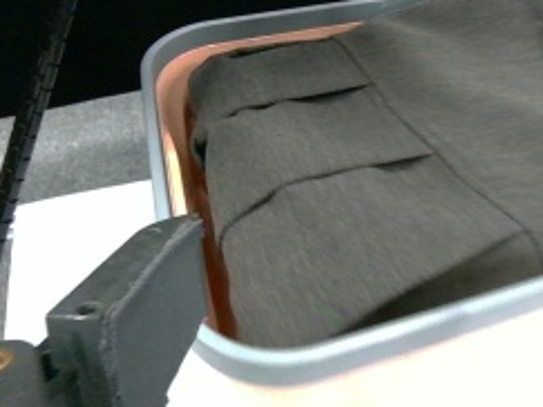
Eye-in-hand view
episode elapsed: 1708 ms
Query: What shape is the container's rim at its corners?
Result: rounded corners
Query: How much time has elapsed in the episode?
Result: 1708 ms have elapsed in the episode.
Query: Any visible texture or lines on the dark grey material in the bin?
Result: It has several dark fold or seam lines running across it.
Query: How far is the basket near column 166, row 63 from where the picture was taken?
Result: Approximately 24.9 cm.
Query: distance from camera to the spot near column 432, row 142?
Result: Approximately 19.9 cm.
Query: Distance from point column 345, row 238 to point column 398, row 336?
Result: Approximately 4.6 cm.
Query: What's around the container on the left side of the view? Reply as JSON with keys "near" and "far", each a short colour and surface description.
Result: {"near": "plain white surface", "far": "grey surface with a dark area beyond"}
